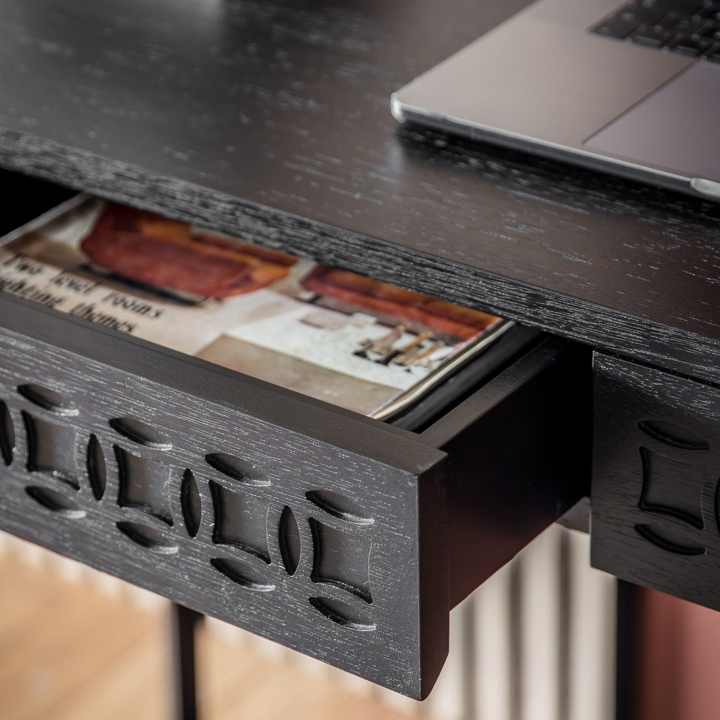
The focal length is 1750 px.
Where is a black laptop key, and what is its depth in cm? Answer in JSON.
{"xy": [644, 16], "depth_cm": 93.3}
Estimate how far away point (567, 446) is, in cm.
77.7
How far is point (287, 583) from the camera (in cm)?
72.0
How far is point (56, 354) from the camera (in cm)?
72.8
